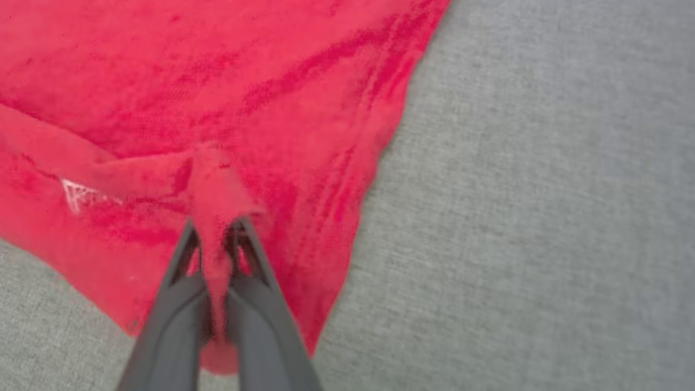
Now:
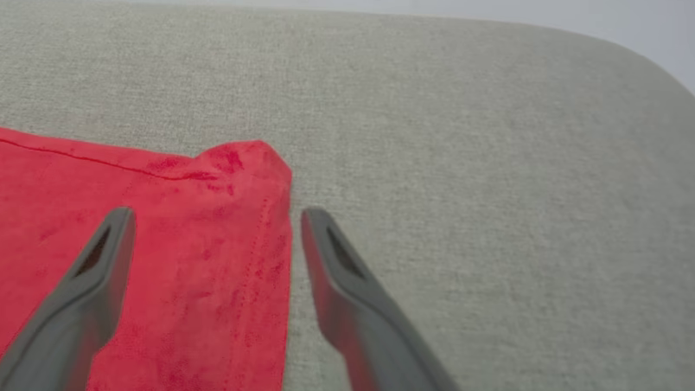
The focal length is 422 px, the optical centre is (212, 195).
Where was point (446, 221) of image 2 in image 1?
[641, 1]
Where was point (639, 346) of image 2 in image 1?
out of view
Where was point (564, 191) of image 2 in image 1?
out of view
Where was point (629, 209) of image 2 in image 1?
out of view
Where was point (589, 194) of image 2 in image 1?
out of view
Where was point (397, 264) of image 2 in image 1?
[583, 27]
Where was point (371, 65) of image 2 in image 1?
out of view
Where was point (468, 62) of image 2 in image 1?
out of view
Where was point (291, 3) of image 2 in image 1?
out of view
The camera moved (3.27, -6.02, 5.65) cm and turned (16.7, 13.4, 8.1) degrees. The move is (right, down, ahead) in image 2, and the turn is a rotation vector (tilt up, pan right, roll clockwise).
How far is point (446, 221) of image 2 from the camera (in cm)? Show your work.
Same point in image 1: (641, 1)
Lens distortion: too large to triangulate
Depth ≈ 18.1 cm
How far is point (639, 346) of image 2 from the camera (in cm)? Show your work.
Same point in image 1: out of view, so can't triangulate
Depth ≈ 14.7 cm
